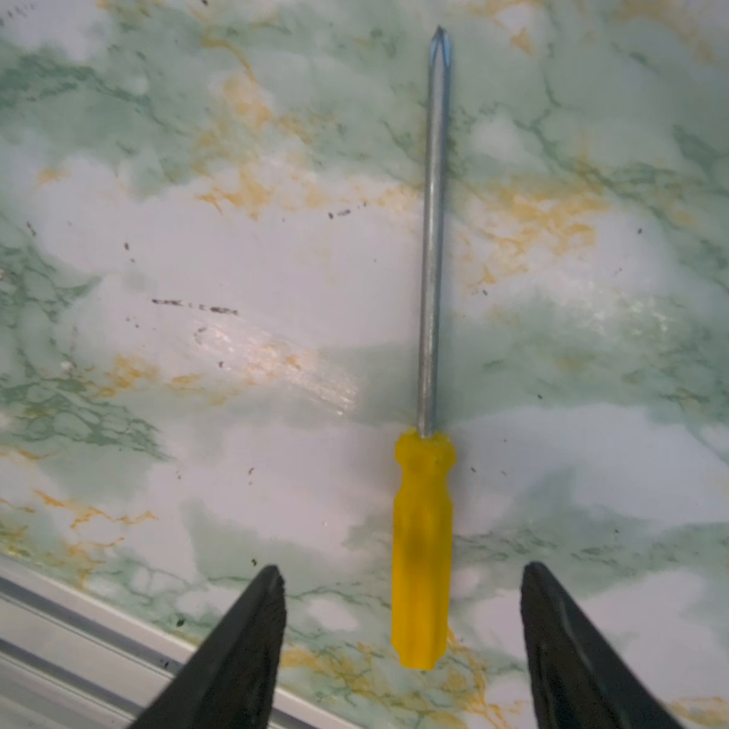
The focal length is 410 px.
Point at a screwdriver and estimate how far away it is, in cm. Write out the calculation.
Position in the image: (426, 457)
Edge pixels: (420, 669), (434, 35)
Apparent size = √((434 - 420)² + (669 - 35)²) = 634 px
True size ≈ 16.5 cm
Depth = focal length · true size / apparent size = 410 · 16.5 / 634 = 10.7 cm
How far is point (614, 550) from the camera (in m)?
0.12
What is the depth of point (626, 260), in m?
0.10
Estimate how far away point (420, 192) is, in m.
0.11
